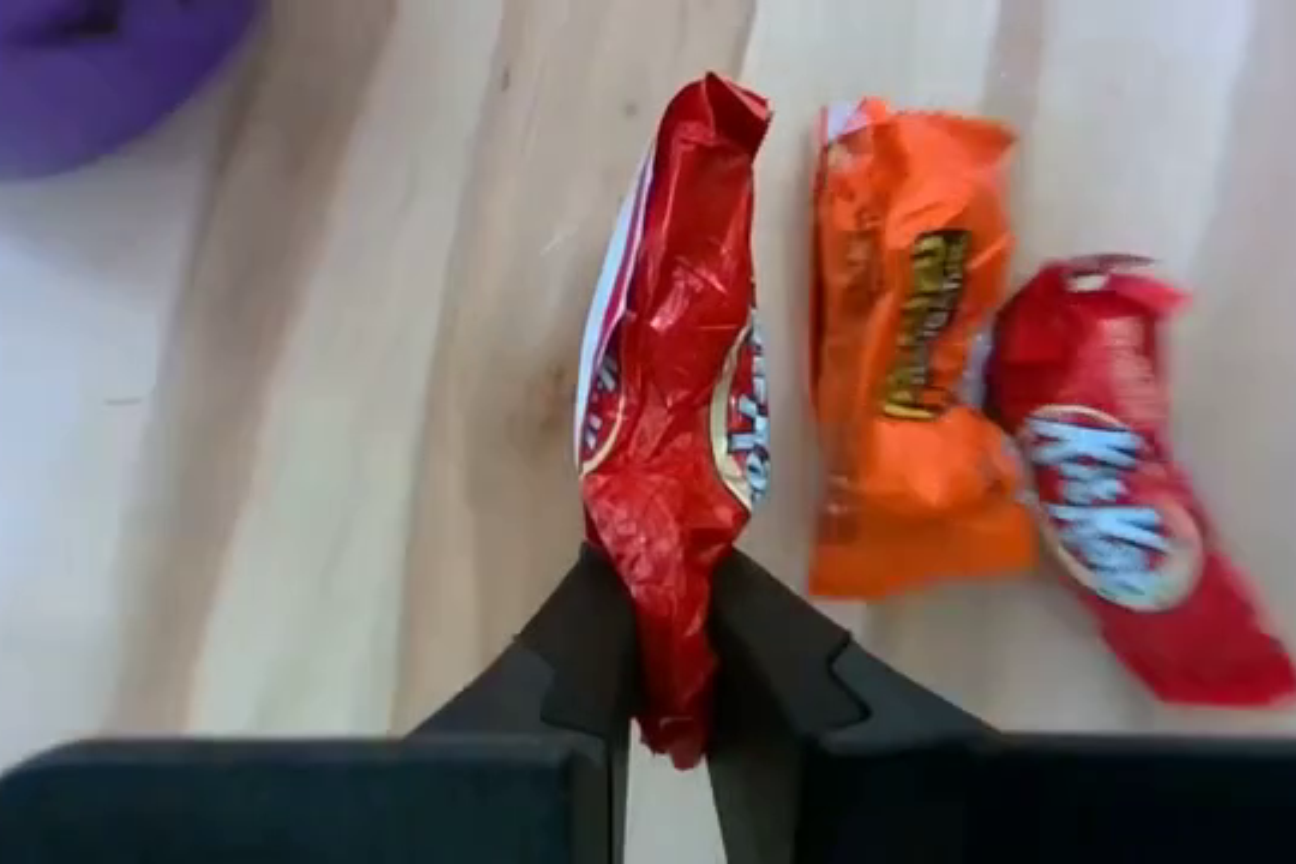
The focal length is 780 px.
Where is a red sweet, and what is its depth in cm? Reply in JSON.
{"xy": [1076, 363], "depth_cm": 12.0}
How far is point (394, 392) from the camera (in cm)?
13.3
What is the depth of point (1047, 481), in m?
0.122
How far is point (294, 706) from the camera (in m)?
0.134
